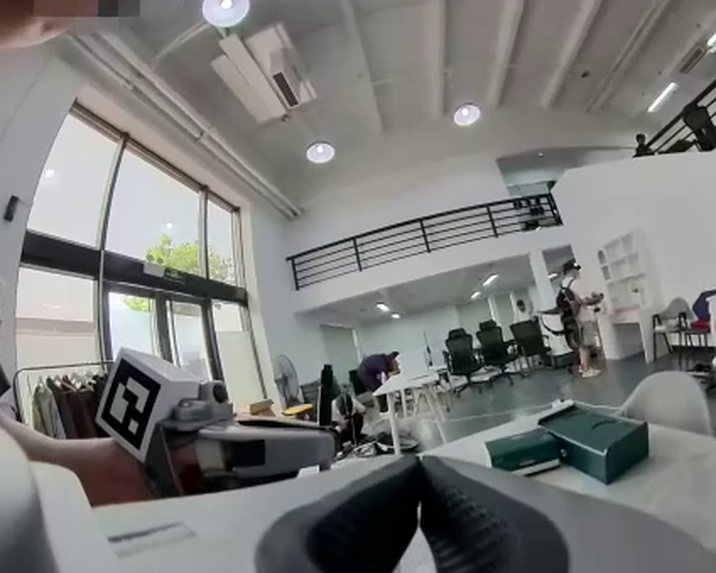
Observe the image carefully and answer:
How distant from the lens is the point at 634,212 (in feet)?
7.69

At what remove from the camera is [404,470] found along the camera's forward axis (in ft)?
0.28

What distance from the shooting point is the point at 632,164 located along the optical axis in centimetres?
223.5

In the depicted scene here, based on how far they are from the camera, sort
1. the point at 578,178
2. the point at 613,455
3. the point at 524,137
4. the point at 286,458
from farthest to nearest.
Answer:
the point at 524,137 > the point at 578,178 > the point at 613,455 > the point at 286,458

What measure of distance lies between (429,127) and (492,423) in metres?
6.11

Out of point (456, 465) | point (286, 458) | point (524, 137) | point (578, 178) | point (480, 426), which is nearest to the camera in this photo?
point (456, 465)

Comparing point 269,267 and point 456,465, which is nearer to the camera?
point 456,465

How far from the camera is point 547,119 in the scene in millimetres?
4601

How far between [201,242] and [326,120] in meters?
3.31

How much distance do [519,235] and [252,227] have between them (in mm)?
5280

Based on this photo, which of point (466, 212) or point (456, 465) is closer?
point (456, 465)

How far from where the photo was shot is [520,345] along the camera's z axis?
3714 millimetres

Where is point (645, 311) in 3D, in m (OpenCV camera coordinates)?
(3.902, 0.176, 2.113)

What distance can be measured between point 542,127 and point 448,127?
2275 millimetres

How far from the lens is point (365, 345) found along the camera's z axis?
6.31 m

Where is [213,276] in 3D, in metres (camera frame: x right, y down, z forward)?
(-2.456, -0.220, 4.296)

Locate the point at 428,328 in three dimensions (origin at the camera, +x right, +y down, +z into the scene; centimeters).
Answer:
(164.2, 98.8, 581.2)

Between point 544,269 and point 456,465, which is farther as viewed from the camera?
point 544,269

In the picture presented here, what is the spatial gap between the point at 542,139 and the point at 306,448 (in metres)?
7.10

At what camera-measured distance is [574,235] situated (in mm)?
3814

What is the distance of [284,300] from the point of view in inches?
212.18

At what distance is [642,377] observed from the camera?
162.4 centimetres

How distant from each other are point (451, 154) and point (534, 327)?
4101 millimetres
